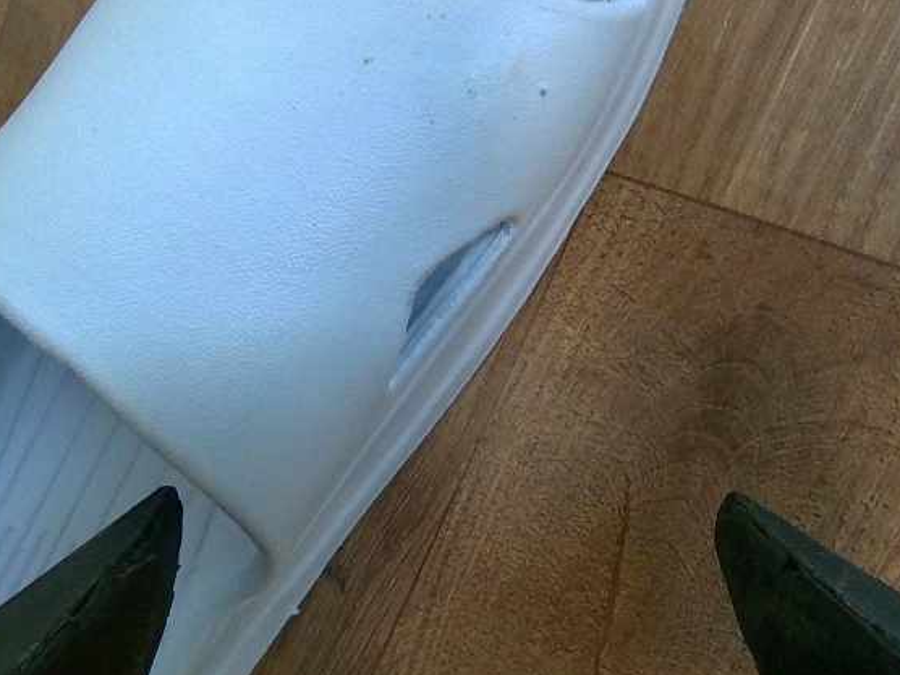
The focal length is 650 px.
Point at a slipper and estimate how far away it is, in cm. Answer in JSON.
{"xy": [225, 267], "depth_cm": 8.1}
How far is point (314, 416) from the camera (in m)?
0.087
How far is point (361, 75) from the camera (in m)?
0.084
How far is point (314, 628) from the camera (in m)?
0.140
